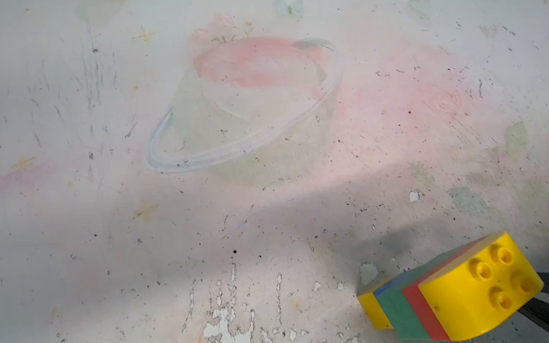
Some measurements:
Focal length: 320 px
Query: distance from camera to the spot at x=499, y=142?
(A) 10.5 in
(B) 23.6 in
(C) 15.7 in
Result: C
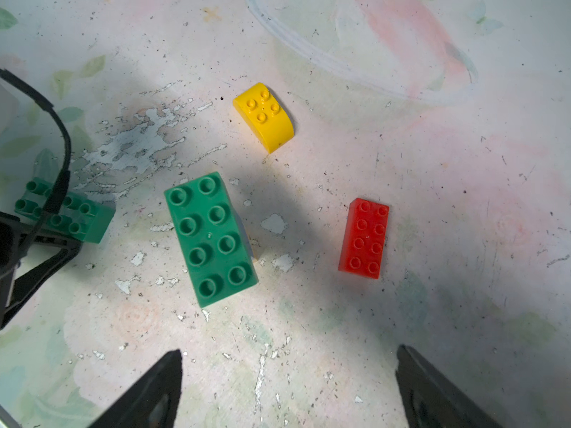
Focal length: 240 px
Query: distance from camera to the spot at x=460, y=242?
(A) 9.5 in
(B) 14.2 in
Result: A
